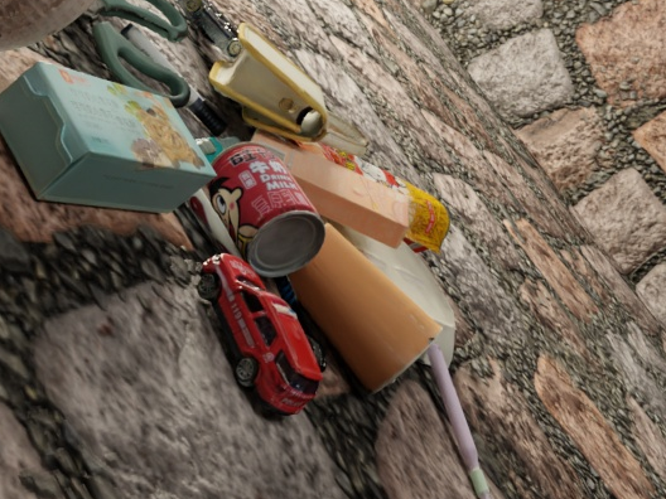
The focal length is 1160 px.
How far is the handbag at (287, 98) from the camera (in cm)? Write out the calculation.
Edge pixels: (237, 35), (365, 154)
True size across the view ≈ 17.3 cm
Apparent size = √((365 - 237)² + (154 - 35)²) = 175 px
Distance = focal length · true size / apparent size = 1160 · 17.3 / 175 = 114.7 cm
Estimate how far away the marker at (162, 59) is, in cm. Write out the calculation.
Edge pixels: (126, 25), (224, 133)
True size across the view ≈ 13.1 cm
Apparent size = √((224 - 126)² + (133 - 25)²) = 146 px
Distance = focal length · true size / apparent size = 1160 · 13.1 / 146 = 104.1 cm
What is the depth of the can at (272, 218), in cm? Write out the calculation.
Edge pixels: (223, 149), (300, 269)
True size across the view ≈ 11.1 cm
Apparent size = √((300 - 223)² + (269 - 149)²) = 143 px
Distance = focal length · true size / apparent size = 1160 · 11.1 / 143 = 90.0 cm
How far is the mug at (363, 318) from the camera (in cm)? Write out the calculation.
Edge pixels: (308, 262), (412, 365)
True size across the view ≈ 11.7 cm
Apparent size = √((412 - 308)² + (365 - 262)²) = 146 px
Distance = focal length · true size / apparent size = 1160 · 11.7 / 146 = 93.0 cm
